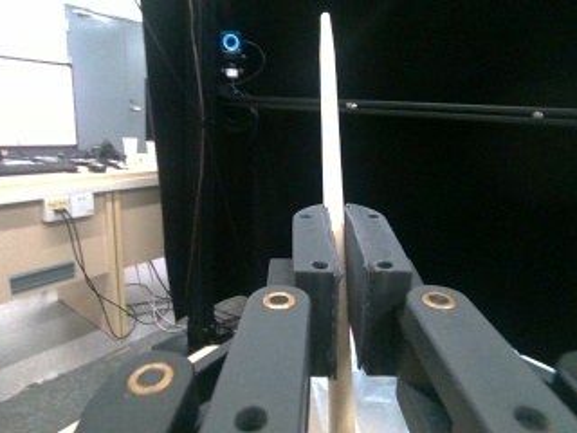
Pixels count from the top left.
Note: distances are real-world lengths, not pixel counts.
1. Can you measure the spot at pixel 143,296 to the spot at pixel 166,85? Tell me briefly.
roughly 1174 mm
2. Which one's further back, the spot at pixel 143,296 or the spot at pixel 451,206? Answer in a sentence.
The spot at pixel 143,296 is further away.
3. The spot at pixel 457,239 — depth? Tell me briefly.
About 1083 mm.
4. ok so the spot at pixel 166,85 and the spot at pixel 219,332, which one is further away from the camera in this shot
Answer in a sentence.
I'd go with the spot at pixel 219,332.
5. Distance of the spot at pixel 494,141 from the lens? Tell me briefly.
Approximately 973 mm.
